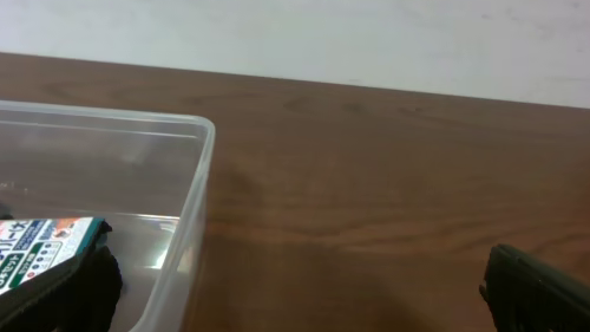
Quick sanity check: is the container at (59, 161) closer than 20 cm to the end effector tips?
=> No
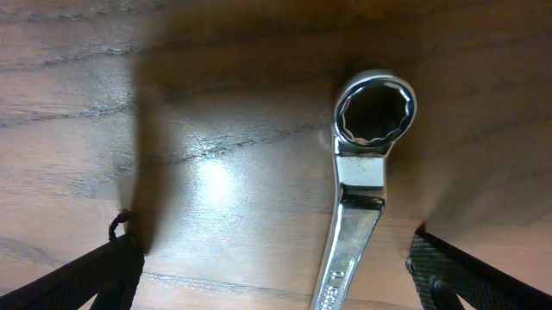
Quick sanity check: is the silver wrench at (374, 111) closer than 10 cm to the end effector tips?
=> Yes
